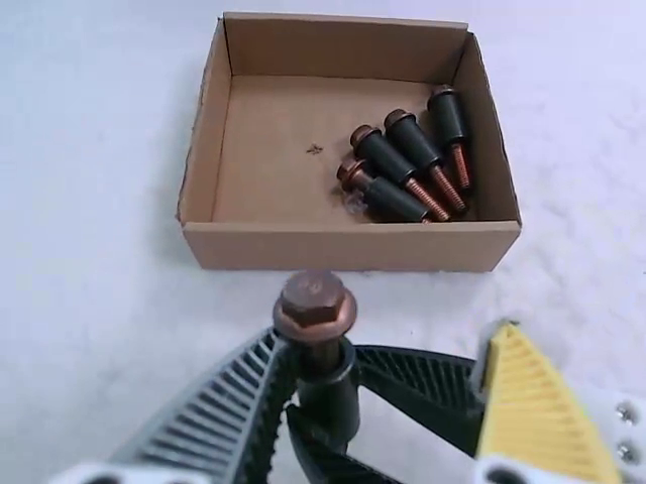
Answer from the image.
Query: Distance from camera: which is greater, the spot at x=601, y=27 or the black sleeve @ x=333, y=398? Answer in a sentence.
Result: Comparing the black sleeve @ x=333, y=398 and the spot at x=601, y=27, the more distant object is the spot at x=601, y=27.
Query: What's the distance from my viewpoint to the spot at x=368, y=413, in cm? Answer in a sentence.
Result: From the look of it, the spot at x=368, y=413 is 19.9 centimeters from the camera.
Query: depth from camera for the cardboard box @ x=348, y=246
Answer in cm. Answer in a sentence.
Result: The estimated depth of the cardboard box @ x=348, y=246 from the camera is 22.1 centimeters.
Query: The copper bolt @ x=314, y=305 from the cardboard box @ x=348, y=246, distance, in cm? Reply in plain English.
Result: Straight-line distance, the copper bolt @ x=314, y=305 to the cardboard box @ x=348, y=246: 11.0 centimeters.
Query: Compute the depth of the copper bolt @ x=314, y=305 in camera coordinates. Answer in cm. Answer in a sentence.
Result: The range from the camera to the copper bolt @ x=314, y=305 is 11.3 centimeters.
Query: From the camera's point of view, which is nearer: the spot at x=531, y=402 or the spot at x=20, y=118? Answer in a sentence.
Result: Checking the spot at x=531, y=402 against the spot at x=20, y=118, the one with less depth is the spot at x=531, y=402.
